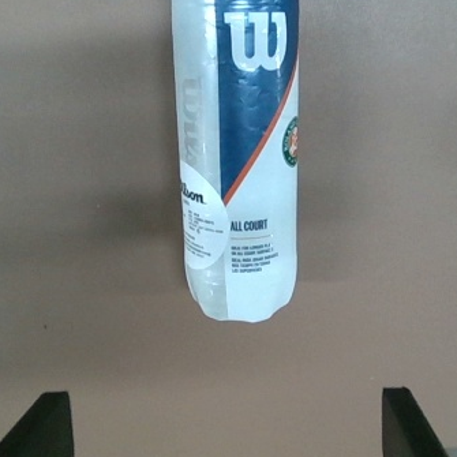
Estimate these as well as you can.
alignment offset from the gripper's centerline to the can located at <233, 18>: 0.3 cm left; 14.3 cm up
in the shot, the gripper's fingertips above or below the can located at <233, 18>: below
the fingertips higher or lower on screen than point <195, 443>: higher
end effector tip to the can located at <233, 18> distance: 19.1 cm
